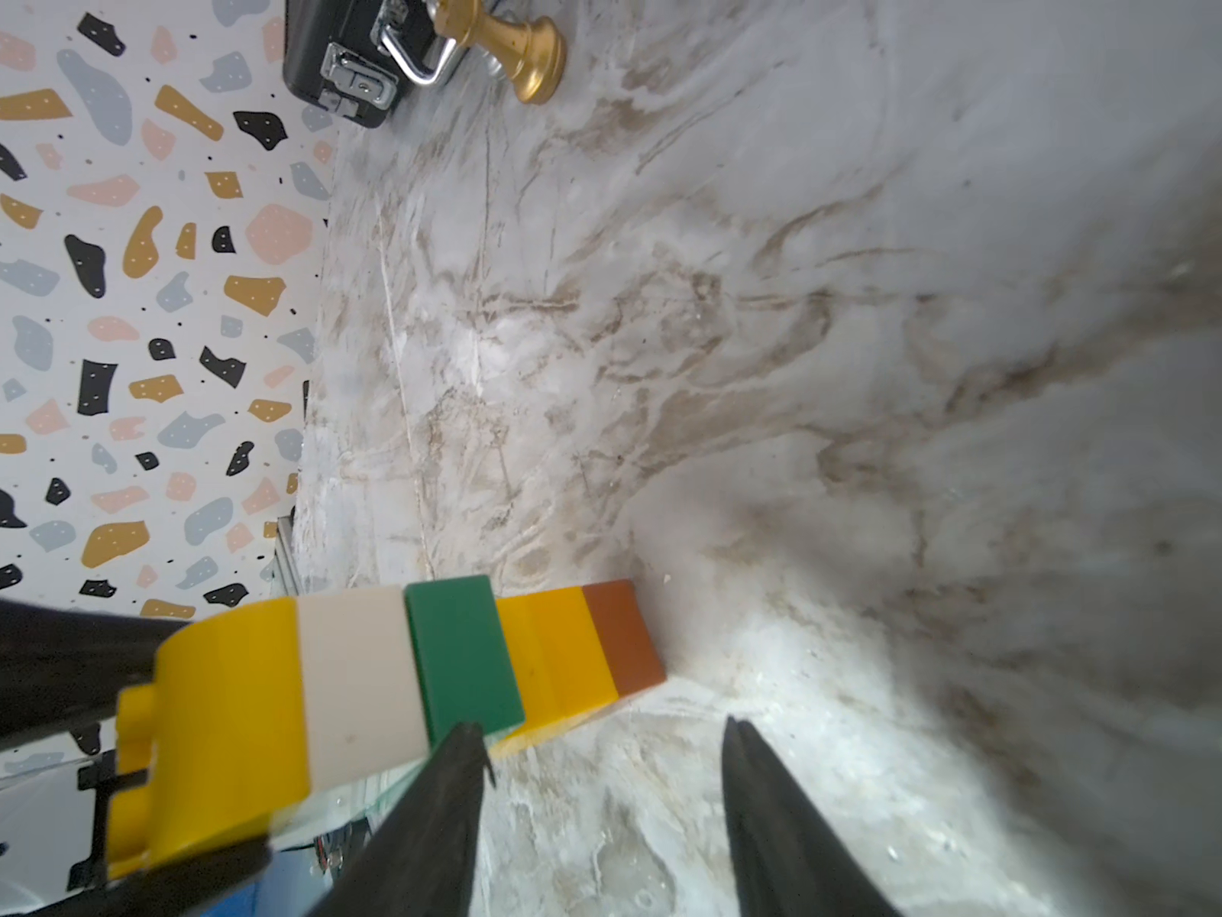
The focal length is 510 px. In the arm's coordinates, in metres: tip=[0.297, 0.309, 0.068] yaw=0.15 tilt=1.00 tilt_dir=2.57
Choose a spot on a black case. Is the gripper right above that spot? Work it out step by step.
Black case: pixel (307, 43)
Where the gripper would land: (767, 691)
Gap right in the picture: about -0.246 m
Gap up in the picture: about 0.300 m
Picture right, in the arm's axes = (cos(yaw), sin(yaw)) = (cos(0.15), sin(0.15)) = (0.989, 0.149)
Picture up, in the arm's axes = (-sin(yaw), cos(yaw)) = (-0.149, 0.989)
Move = gap right * picture right + gap up * picture up = -0.246 * (0.989, 0.149) + 0.300 * (-0.149, 0.989) = (-0.288, 0.260) m
New position = tip + move = (0.297, 0.309) + (-0.288, 0.260) = (0.009, 0.569) m
Distance to move = sqrt((-0.288)^2 + 0.260^2) = 0.388 m
Lined up (within 0.02 m)? 0.388 >= 0.02, so no
